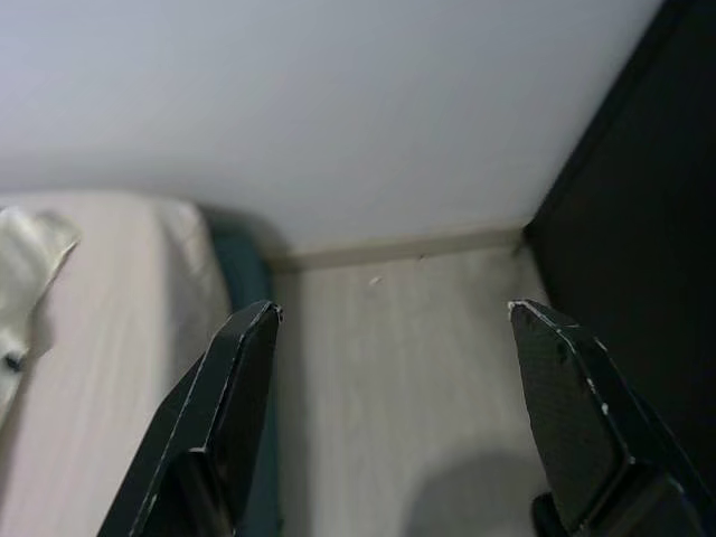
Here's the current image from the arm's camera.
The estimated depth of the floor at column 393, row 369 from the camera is 0.816 meters.
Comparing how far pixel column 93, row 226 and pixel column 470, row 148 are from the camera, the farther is pixel column 470, row 148.
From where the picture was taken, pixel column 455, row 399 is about 0.789 meters away.
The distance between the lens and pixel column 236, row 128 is 0.524 meters.
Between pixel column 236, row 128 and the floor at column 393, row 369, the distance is 0.489 meters.
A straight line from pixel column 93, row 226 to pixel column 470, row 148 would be 0.466 meters long.
